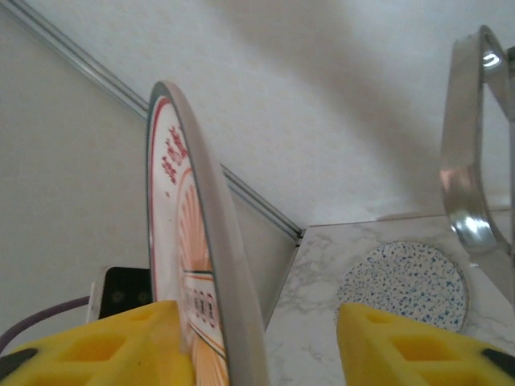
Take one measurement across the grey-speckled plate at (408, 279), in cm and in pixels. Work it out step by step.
Real span ≈ 23.7 cm
Opposite edges: (353, 266), (468, 294)
Span in the image = √((468 - 353)² + (294 - 266)²) = 118 px
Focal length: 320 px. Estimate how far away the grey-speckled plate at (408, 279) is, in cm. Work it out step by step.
Distance from the camera = focal length × real span / span in the image = 320 × 23.7 / 118 = 64.3 cm
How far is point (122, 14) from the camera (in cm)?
54.3
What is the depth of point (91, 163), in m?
0.71
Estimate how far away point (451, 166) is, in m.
0.18
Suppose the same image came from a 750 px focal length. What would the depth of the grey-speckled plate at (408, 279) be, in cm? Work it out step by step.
Distance from the camera = focal length × real span / span in the image = 750 × 23.7 / 118 = 150.6 cm
